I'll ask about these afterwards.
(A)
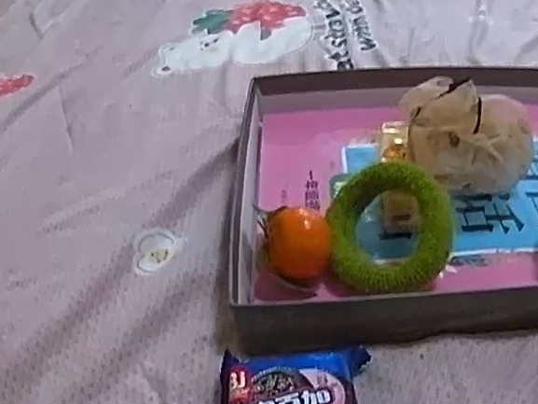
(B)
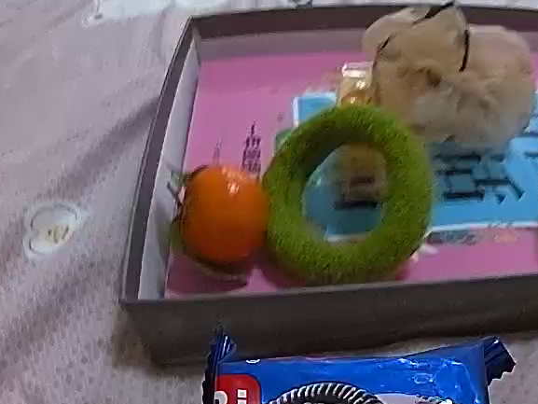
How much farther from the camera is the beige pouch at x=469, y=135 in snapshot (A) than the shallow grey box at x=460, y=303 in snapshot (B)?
114 mm

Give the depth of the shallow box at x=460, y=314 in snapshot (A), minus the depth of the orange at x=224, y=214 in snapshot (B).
69 mm

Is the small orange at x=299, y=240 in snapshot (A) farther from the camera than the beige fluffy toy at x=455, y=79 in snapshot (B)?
yes

